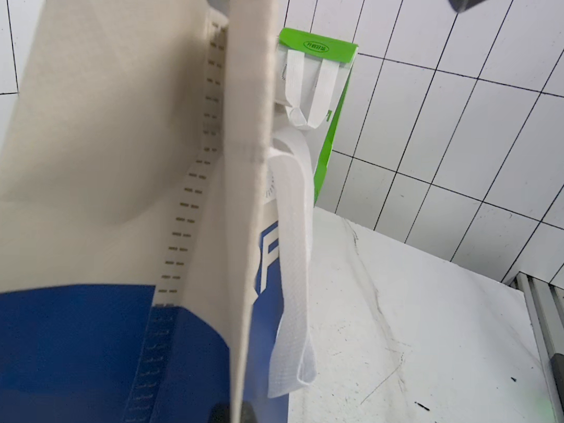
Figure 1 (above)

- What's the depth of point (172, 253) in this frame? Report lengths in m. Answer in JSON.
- {"estimate_m": 0.107}
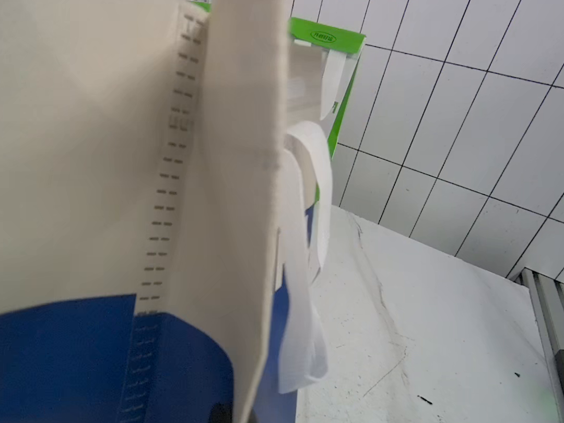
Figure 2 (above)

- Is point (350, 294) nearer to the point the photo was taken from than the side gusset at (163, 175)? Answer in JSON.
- {"estimate": false}
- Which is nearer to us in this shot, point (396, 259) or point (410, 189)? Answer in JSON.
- {"estimate": "point (396, 259)"}
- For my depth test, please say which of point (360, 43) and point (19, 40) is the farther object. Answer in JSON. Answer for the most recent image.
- {"estimate": "point (360, 43)"}
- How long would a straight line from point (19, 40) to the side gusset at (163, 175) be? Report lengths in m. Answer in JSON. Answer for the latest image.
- {"estimate_m": 0.041}
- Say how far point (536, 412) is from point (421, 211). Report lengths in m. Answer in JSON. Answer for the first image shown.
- {"estimate_m": 0.347}
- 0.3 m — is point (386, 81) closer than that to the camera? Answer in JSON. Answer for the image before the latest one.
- {"estimate": false}
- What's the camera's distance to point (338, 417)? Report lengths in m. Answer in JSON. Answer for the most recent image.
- {"estimate_m": 0.313}
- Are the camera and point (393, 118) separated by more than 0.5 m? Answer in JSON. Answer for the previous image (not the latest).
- {"estimate": true}
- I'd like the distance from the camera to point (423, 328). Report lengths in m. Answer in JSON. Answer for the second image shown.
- {"estimate_m": 0.449}
